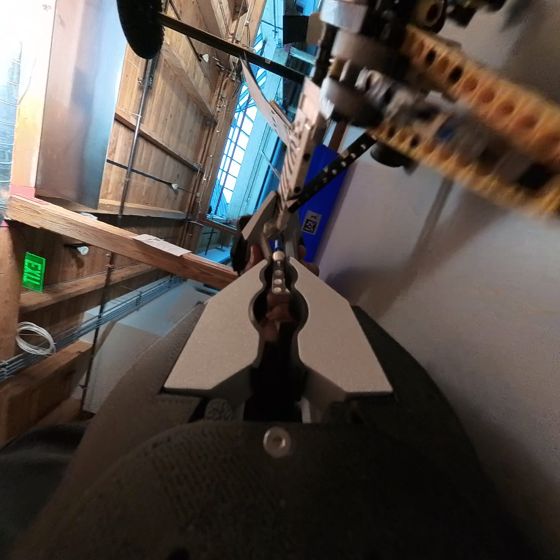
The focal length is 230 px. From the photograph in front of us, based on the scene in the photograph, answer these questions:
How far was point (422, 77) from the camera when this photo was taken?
0.279 ft

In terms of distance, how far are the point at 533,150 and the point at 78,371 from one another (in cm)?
555.4

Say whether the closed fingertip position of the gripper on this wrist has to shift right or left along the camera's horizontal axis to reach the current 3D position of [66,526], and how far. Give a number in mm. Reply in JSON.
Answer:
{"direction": "left", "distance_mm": 37}

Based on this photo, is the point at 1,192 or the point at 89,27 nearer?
the point at 1,192

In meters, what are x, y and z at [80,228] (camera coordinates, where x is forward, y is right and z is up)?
(1.888, -1.606, 0.414)

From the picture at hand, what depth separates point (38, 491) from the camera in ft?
0.764

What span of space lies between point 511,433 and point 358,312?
0.053m

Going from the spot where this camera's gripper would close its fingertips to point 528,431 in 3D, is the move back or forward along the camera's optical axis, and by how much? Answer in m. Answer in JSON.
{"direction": "back", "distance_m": 0.089}

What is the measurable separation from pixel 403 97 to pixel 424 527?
0.120 metres

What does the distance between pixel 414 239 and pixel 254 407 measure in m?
0.275

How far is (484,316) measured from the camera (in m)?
0.087

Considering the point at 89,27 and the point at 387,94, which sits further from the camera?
the point at 89,27

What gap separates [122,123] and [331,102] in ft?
14.927

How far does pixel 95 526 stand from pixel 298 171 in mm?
170

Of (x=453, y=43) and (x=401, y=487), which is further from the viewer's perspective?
(x=453, y=43)

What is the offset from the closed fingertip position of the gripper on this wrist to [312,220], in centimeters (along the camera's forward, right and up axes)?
(30.2, 6.2, 10.0)

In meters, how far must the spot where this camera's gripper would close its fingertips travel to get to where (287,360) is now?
0.194

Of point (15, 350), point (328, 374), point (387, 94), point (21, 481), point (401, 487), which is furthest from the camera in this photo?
point (15, 350)

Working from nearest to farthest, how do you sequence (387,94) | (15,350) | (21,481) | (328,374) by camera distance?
(328,374) < (387,94) < (21,481) < (15,350)

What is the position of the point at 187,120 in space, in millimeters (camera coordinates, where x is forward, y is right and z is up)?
(4999, -1970, 3398)

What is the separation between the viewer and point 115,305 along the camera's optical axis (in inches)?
171.78

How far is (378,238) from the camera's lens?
200mm

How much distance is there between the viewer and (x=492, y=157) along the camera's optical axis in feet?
0.250

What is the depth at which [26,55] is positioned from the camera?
1.520 metres

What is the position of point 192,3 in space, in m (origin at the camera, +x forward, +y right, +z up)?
(3.963, -1.478, 4.667)

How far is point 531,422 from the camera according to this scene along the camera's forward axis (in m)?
0.064

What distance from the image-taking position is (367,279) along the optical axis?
19.4cm
